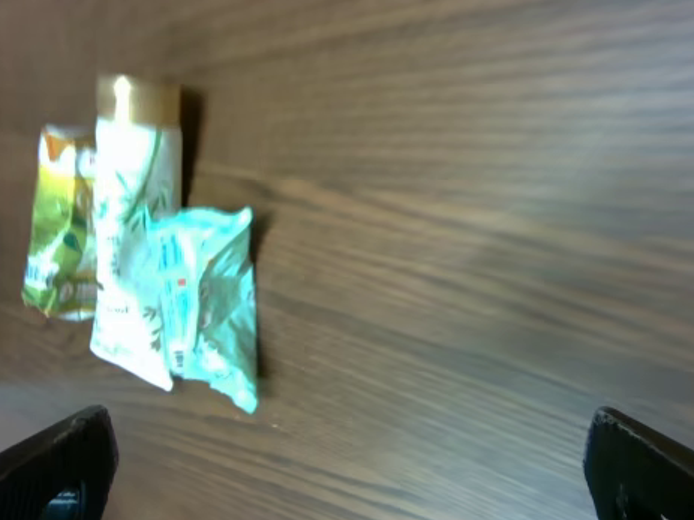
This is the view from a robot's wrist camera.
Operator: Distance from camera: which is greater, the spot at pixel <618, 471> or the spot at pixel <117, 152>? Answer in JSON.
Robot: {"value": "spot at pixel <117, 152>"}
Operator: Distance from camera: which is greater, the spot at pixel <344, 417> or the spot at pixel <481, 454>? Answer in JSON.
Robot: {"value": "spot at pixel <344, 417>"}
Operator: The spot at pixel <177, 171> is how far from the camera? Report lengths in m. Answer in JSON.
Robot: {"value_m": 0.313}
Operator: Taking depth into account, what's the distance between the spot at pixel <344, 417> and the spot at pixel <481, 454>? Report lengths in m. Answer in JSON.
Robot: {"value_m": 0.082}
Operator: Depth reading at the spot at pixel <385, 472>? Report lengths in m. Answer in JSON.
Robot: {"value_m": 0.281}
Operator: Give me the range from the camera to the spot at pixel <111, 135>. Report lengths in m. Answer in JSON.
Robot: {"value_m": 0.283}
